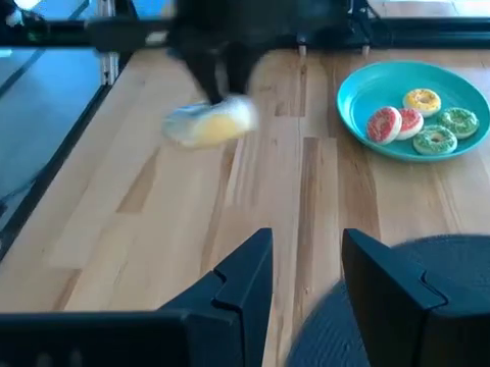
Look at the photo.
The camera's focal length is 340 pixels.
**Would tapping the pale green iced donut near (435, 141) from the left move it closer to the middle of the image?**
No

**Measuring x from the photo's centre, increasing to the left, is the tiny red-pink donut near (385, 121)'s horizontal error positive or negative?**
Negative

